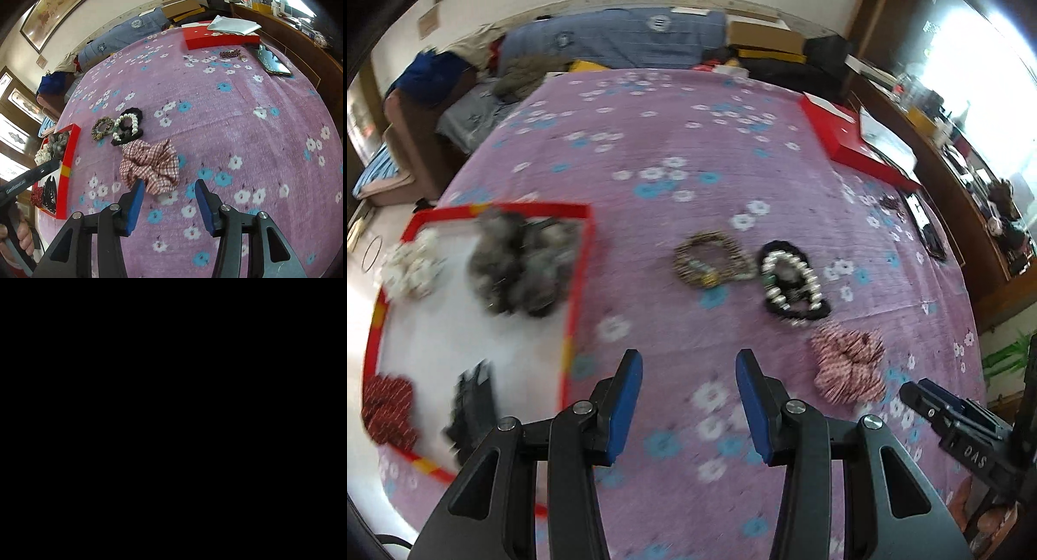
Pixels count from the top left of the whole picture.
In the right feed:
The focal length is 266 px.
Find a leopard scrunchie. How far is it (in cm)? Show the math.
Position in the image: (705, 258)
Edges: (673, 268), (744, 251)
Apparent size = sqrt((744 - 673)^2 + (268 - 251)^2) = 73 px
Actual size: about 6.9 cm
Distance from the camera = focal length * actual size / apparent size = 266 * 6.9 / 73 = 25.1 cm
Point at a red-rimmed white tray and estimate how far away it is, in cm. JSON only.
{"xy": [578, 275], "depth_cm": 19.9}
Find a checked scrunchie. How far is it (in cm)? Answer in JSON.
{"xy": [849, 366], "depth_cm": 18.7}
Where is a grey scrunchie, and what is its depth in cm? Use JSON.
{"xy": [520, 263], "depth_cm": 17.3}
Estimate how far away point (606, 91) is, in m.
0.391
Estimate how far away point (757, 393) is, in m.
0.085
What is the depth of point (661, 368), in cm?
20.0
